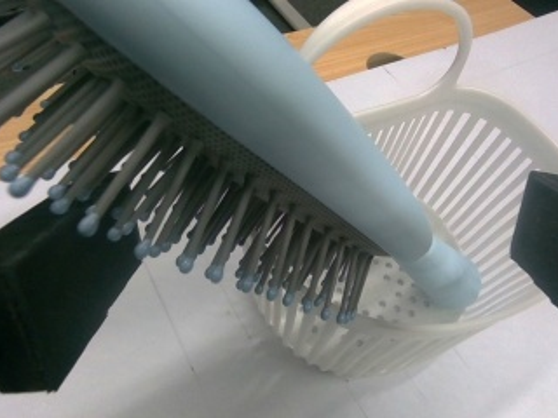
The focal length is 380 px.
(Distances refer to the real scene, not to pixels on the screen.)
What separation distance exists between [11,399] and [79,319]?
145 millimetres

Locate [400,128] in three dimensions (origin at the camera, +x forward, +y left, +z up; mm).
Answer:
(179, -59, 39)

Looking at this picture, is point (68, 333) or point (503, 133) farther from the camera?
point (503, 133)

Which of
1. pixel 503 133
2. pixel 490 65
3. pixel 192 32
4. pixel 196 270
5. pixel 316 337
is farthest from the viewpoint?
pixel 490 65

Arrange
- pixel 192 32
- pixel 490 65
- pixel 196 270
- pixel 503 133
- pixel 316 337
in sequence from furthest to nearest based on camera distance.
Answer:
1. pixel 490 65
2. pixel 196 270
3. pixel 503 133
4. pixel 316 337
5. pixel 192 32

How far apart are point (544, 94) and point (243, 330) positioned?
342mm

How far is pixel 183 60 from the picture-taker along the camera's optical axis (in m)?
0.05

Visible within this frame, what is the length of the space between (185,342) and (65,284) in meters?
0.14

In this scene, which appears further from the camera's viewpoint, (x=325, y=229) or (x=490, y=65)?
(x=490, y=65)

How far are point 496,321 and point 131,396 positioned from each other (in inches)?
6.10

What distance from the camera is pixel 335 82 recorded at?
0.31 metres

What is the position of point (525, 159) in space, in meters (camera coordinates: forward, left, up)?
(0.167, -0.115, 0.023)

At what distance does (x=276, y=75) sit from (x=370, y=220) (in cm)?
3.6

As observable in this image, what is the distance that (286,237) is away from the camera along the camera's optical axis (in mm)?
80

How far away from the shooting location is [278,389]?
180 millimetres

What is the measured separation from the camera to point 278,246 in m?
0.08

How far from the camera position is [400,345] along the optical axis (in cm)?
12.2

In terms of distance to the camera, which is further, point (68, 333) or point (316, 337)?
point (316, 337)

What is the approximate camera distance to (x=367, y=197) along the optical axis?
0.233ft

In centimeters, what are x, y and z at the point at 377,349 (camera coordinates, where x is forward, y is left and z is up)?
(13.0, -3.5, -4.9)

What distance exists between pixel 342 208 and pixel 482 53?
37.8 cm

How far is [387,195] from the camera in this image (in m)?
0.07

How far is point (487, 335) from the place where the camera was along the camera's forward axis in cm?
20.3
